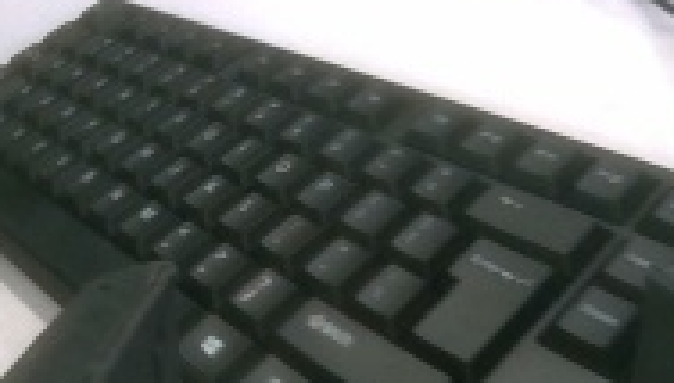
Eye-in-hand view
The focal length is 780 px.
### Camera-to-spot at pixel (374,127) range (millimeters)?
252 mm

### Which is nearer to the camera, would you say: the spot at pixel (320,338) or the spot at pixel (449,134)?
the spot at pixel (320,338)

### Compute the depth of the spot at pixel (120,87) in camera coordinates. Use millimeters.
311 mm

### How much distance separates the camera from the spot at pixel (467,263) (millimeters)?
193 mm

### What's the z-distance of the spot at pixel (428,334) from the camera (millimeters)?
180 mm

